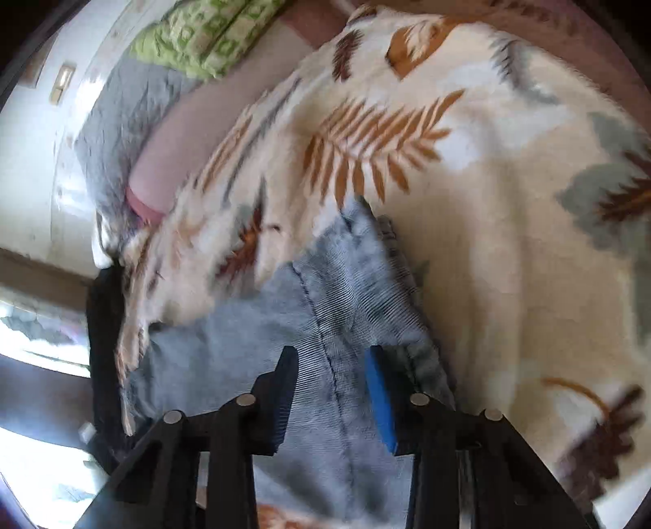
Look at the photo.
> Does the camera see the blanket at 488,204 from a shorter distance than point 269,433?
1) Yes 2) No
2)
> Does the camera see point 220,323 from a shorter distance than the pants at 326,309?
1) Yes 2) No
2)
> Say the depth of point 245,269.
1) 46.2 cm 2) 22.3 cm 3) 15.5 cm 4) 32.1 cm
2)
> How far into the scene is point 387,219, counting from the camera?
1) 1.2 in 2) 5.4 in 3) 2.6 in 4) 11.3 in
2)
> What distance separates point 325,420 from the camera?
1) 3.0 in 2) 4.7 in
2)
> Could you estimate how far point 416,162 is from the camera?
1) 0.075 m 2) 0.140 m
2)
